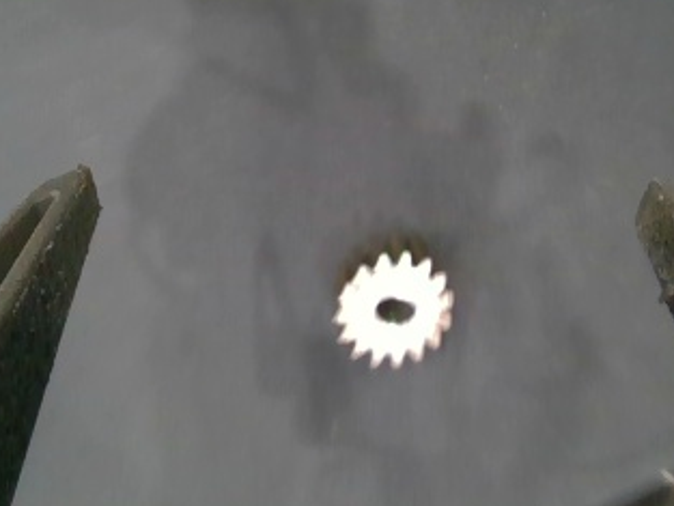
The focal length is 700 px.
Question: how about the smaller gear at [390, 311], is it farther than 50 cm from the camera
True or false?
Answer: False.

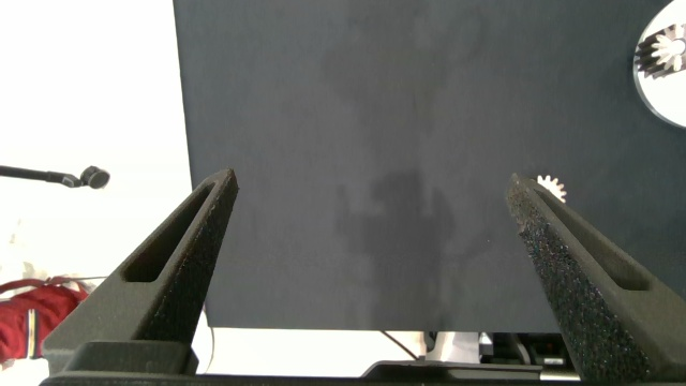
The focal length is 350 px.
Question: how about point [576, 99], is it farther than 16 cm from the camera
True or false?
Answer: True.

